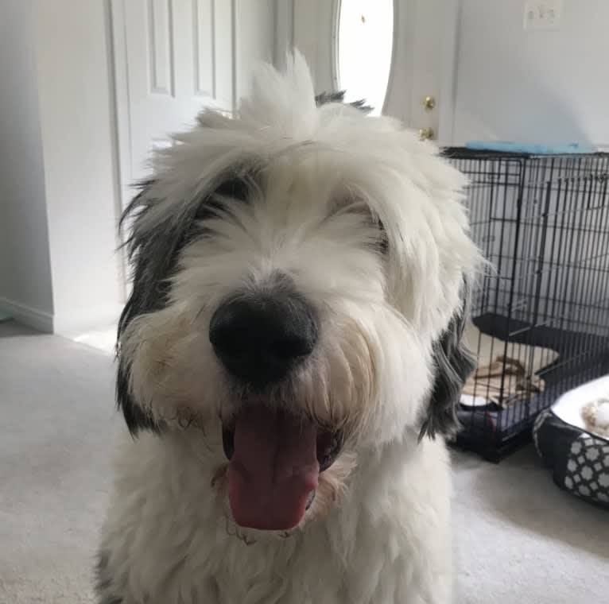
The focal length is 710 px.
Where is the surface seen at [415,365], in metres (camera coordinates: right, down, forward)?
(0.14, 0.08, 0.92)

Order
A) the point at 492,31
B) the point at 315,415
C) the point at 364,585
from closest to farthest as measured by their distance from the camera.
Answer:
the point at 315,415, the point at 364,585, the point at 492,31

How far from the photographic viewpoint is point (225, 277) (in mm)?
837

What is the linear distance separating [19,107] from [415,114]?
1939 mm

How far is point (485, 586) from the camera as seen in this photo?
5.77ft

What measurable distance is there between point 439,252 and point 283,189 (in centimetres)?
24

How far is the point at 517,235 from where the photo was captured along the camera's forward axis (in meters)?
2.30

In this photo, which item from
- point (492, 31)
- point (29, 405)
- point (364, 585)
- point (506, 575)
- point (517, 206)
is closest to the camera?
point (364, 585)

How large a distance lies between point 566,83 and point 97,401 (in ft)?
7.87

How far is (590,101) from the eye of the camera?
308 cm

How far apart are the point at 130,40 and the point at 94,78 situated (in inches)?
11.1

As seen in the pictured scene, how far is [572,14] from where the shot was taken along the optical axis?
3.04 metres

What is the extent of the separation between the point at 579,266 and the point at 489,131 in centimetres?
78

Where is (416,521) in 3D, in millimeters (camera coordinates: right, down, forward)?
(166, 325, 1053)

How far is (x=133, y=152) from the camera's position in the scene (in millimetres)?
3672

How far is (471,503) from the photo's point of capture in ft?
6.98

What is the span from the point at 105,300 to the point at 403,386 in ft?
10.1

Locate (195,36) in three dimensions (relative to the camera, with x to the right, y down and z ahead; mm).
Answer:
(-577, -1410, 3783)

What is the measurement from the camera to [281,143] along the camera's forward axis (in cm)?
94

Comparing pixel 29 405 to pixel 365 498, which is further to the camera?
pixel 29 405

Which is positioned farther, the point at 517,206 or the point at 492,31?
the point at 492,31

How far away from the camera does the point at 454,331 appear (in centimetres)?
109

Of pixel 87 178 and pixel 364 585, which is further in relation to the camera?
pixel 87 178
